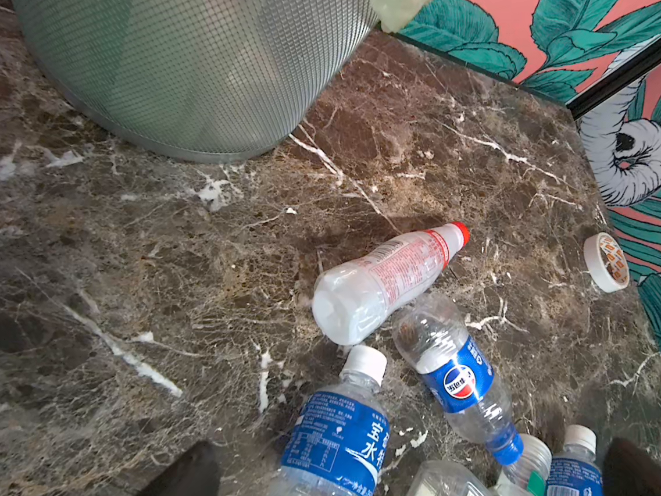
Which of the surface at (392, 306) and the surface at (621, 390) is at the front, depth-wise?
the surface at (392, 306)
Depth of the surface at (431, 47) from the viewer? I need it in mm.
roughly 584 millimetres
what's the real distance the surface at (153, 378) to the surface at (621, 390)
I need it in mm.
roughly 584 millimetres
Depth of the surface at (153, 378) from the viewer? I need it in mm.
roughly 280 millimetres
